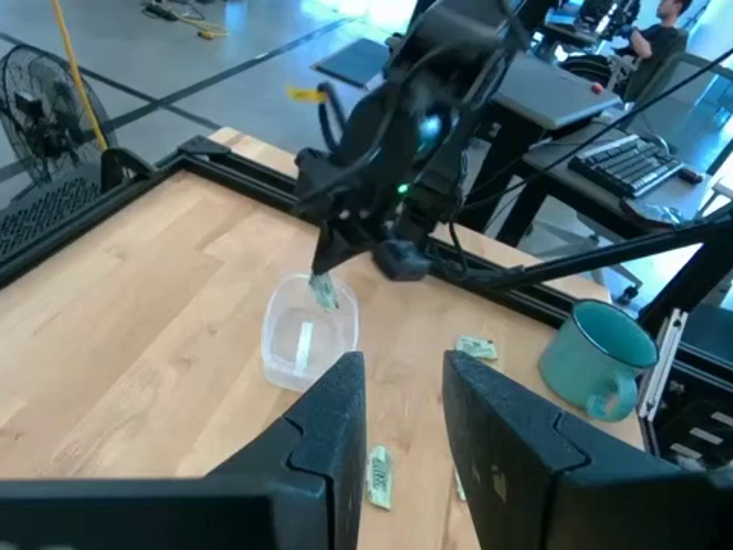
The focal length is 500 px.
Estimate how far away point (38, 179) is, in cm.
168.8
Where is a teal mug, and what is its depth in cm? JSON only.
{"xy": [600, 352], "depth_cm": 55.2}
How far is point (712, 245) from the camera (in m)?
0.60
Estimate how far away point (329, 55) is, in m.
4.05
